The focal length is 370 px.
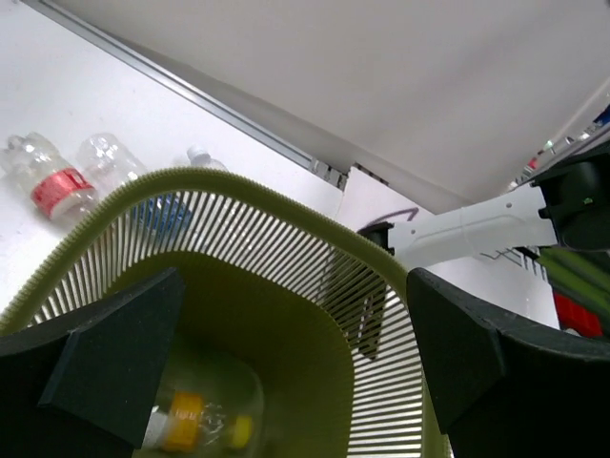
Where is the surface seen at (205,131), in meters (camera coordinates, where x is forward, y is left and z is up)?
(0.673, 0.185, 0.186)

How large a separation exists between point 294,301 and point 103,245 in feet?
0.622

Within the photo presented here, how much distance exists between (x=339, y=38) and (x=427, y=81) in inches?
6.81

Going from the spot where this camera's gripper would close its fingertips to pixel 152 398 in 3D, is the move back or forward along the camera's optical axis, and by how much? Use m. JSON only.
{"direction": "back", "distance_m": 0.027}

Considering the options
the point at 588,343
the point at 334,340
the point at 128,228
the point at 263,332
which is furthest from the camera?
the point at 263,332

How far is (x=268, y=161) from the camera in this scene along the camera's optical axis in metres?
0.708

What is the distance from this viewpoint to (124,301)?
0.106m

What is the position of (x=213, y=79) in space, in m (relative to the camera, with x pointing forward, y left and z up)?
(0.743, 0.190, 0.309)

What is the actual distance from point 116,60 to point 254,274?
55.0 centimetres

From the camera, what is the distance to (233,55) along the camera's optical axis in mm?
705

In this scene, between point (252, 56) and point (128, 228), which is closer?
point (128, 228)

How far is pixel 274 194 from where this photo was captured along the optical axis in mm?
272

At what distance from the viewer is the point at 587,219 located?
1.259 feet

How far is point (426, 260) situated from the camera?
493 millimetres

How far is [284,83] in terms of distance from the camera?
28.43 inches

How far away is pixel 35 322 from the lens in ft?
0.595

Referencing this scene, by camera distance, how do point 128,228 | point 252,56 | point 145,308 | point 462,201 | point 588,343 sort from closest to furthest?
point 588,343 → point 145,308 → point 128,228 → point 252,56 → point 462,201

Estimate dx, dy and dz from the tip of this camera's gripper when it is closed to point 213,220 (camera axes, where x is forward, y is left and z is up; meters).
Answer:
(0.143, 0.068, 0.027)

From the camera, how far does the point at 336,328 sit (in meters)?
0.361

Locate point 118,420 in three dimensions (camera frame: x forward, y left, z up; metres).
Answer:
(0.101, 0.052, -0.051)

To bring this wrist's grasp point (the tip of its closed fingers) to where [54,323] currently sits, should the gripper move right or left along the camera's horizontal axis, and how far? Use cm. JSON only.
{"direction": "left", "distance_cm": 5.6}

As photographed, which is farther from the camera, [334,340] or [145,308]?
[334,340]

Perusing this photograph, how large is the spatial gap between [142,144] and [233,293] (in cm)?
35.4

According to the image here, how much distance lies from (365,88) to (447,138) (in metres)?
0.191

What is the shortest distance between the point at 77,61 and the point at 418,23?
0.570m

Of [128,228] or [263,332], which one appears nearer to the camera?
[128,228]

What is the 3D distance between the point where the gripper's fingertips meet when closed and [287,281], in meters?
0.200
